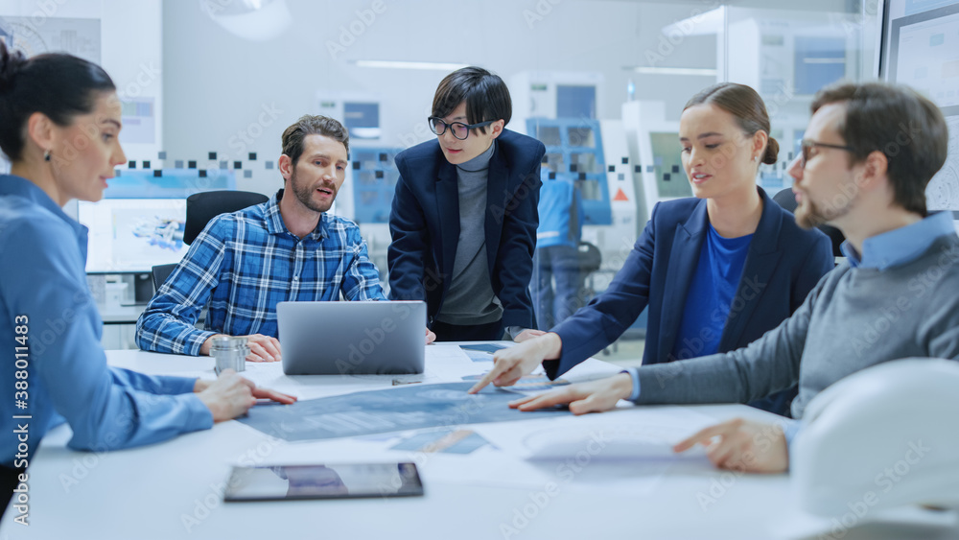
### I'd like the distance from the camera to the silver laptop.
Approx. 2.2 m.

### Tell me which of the surface at (212, 133) and the blueprint on table @ (387, 411) sits nearer to the lens.
The blueprint on table @ (387, 411).

### Give me the range from the camera to the black eyeglasses @ (455, 127).
Approx. 2.8 m.

### Looking at this photo, is the computer monitor @ (133, 233) or the black tablet farther from where the picture was taken?
The computer monitor.

### From the camera's point of view, how much farther is the surface at (519, 42) than the surface at (7, 346)?
Approx. 3.1 m.

### Is the navy suit sleeve @ (519, 250) less than 2 m out from the lens?
No.

### Could you estimate how far the surface at (718, 213) is from the camera?
Approx. 2.3 m.

